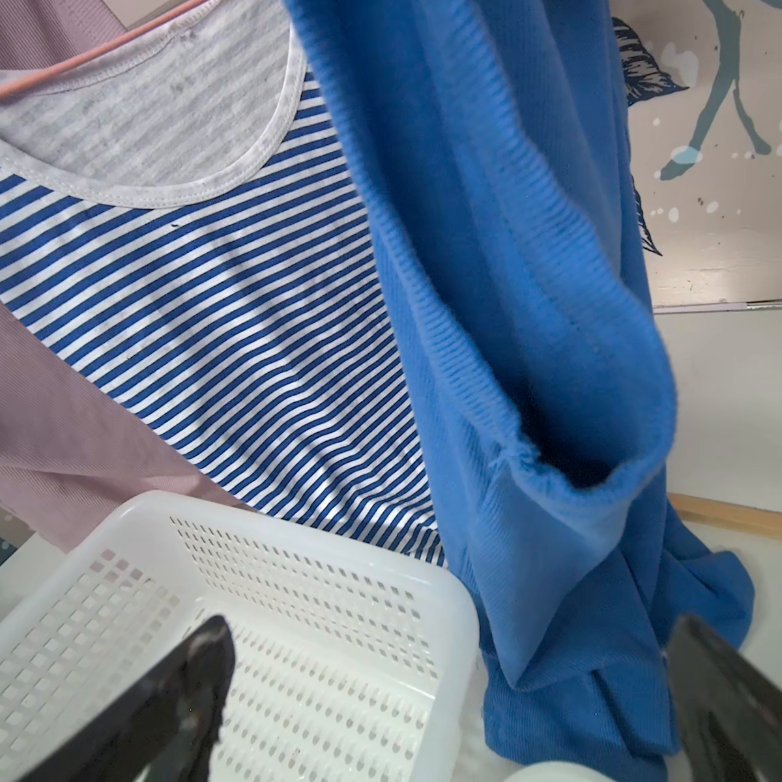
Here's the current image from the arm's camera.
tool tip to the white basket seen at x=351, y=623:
25.3 cm.
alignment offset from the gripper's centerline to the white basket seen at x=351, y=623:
Left by 7.0 cm; down by 19.4 cm.
